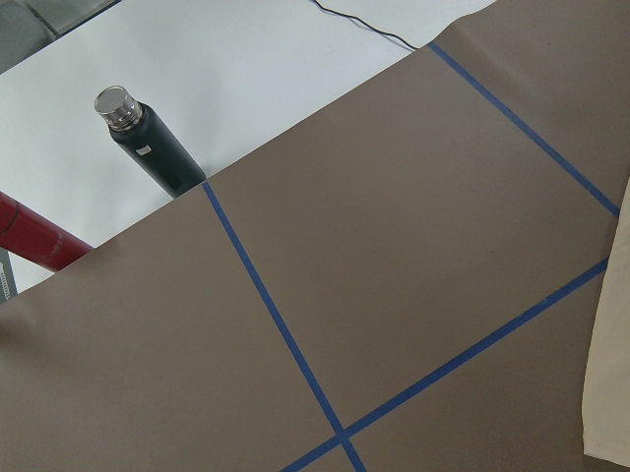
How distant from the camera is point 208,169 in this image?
32.18 inches

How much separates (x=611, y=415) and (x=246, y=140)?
2.175 feet

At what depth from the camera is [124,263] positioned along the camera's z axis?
64.6 cm

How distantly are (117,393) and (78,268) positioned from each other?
0.655ft

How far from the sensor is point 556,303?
1.647ft

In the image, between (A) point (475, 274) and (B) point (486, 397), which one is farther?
(A) point (475, 274)

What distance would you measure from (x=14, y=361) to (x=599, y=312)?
729mm

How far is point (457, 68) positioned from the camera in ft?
2.169

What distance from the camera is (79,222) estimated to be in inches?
32.69

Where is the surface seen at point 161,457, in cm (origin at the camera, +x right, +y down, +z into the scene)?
(-17.6, 25.2, 52.4)

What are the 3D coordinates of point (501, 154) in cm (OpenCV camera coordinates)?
(24.0, -10.8, 59.0)

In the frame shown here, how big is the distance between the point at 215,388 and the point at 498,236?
383 mm

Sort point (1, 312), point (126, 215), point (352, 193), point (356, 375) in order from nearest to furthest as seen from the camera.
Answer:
point (356, 375)
point (352, 193)
point (1, 312)
point (126, 215)

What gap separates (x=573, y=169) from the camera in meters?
0.561

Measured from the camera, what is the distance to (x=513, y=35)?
0.663 meters

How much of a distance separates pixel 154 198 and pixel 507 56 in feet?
2.014

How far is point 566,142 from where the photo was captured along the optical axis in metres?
0.578

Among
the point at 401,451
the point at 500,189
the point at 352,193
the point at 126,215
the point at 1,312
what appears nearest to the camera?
the point at 401,451

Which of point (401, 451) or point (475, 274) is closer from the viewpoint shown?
point (401, 451)

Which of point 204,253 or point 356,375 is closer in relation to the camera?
point 356,375

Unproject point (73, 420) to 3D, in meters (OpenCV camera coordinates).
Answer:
(-0.300, 0.226, 0.566)

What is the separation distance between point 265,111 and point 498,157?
0.435 m

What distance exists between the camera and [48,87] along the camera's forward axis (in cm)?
101.5
